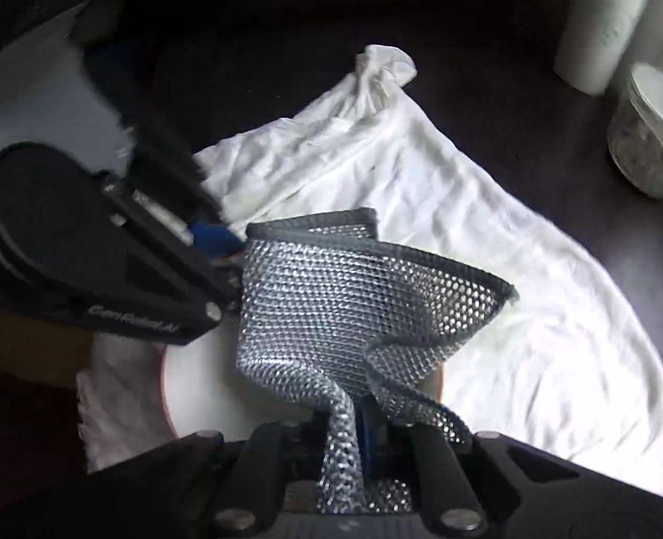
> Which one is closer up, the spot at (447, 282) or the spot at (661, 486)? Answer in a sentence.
The spot at (447, 282) is nearer the lens.
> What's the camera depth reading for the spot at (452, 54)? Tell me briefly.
Around 34.5 cm.
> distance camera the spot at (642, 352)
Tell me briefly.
18.3 cm.
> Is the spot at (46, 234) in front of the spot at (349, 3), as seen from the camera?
yes
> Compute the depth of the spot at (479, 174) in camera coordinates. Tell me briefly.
Approximately 25.3 cm.
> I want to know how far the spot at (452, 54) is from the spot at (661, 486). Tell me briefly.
41.8 cm or so.
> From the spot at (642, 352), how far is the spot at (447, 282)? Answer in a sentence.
My estimate is 18.0 cm.
